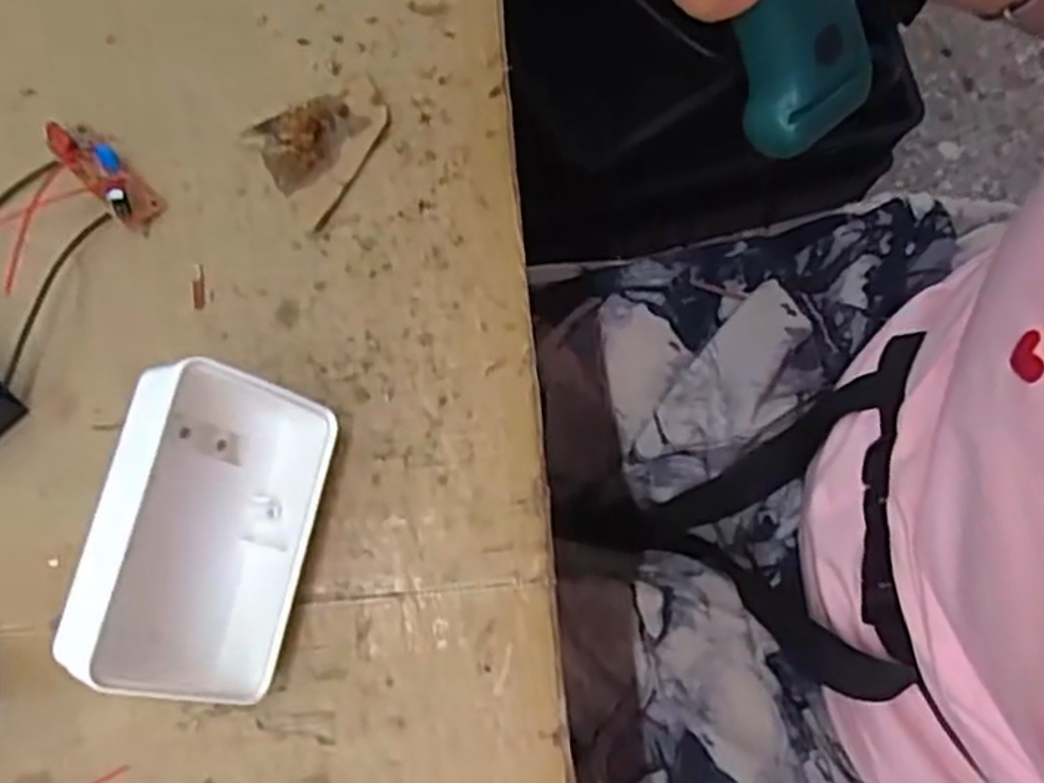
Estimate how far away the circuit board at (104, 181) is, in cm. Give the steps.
Edges: (49, 122), (152, 222)
Physical span ~ 4.9 cm
Span in the image = sqrt((152 - 49)**2 + (222 - 122)**2) = 144 px
Focal length ~ 910 px
Depth = focal length * physical span / span in the image = 910 * 4.9 / 144 = 31.0 cm
